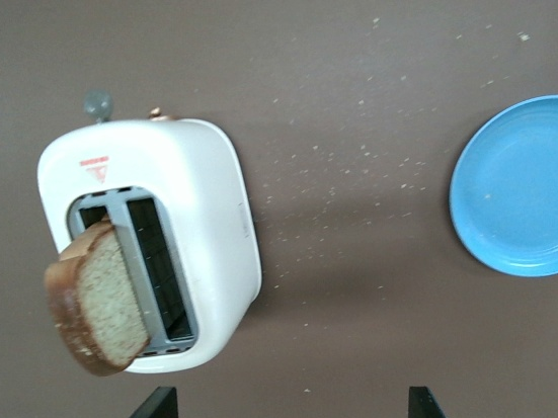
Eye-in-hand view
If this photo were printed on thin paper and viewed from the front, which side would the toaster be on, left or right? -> left
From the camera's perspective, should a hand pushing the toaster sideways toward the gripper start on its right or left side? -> left
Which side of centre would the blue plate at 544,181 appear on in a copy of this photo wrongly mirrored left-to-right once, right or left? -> left
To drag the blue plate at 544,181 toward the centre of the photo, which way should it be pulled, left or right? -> left
